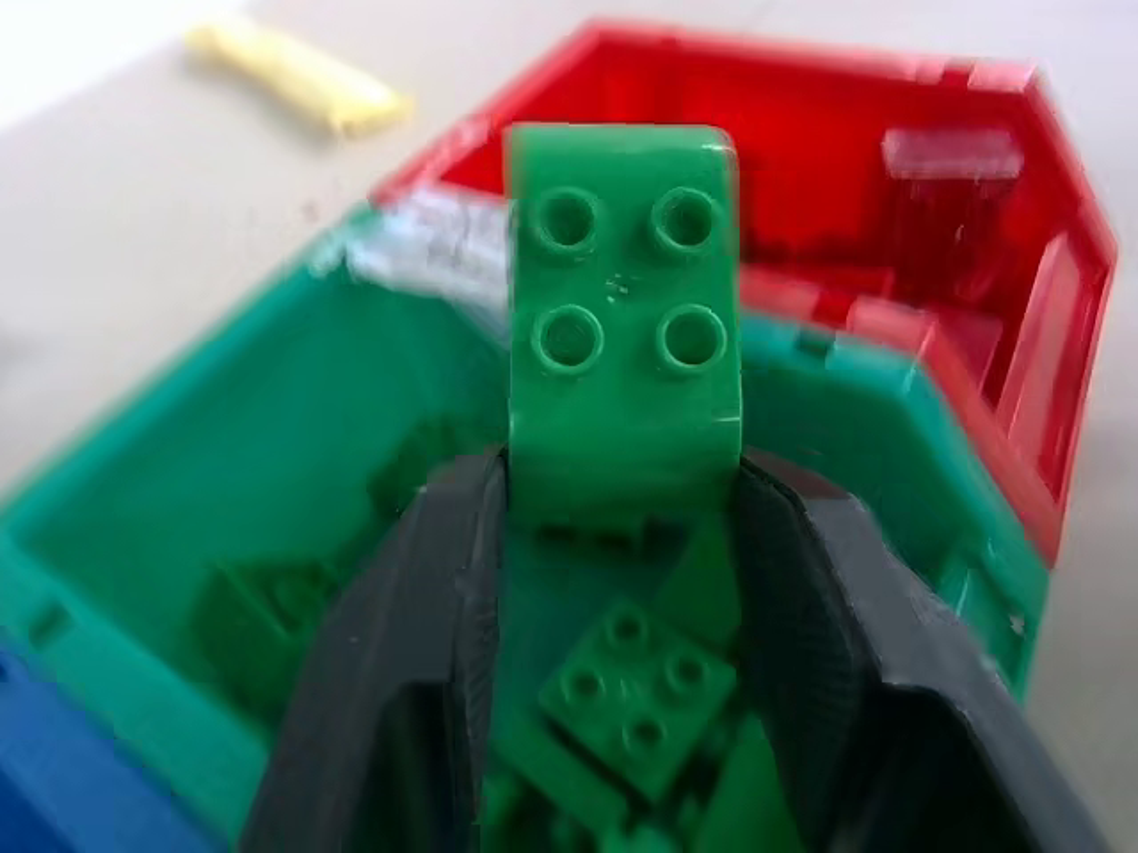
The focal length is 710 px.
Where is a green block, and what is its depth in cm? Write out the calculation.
Location: (621, 320)
Edge pixels: (623, 124), (626, 508)
Span in pixels = √((626 − 623)² + (508 − 124)²) = 384 px
Real span ≈ 5.3 cm
Distance from the camera = focal length × real span ÷ span in pixels = 710 × 5.3 ÷ 384 = 9.8 cm
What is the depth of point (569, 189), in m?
0.091
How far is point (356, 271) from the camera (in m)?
0.174
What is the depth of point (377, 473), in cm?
18.2
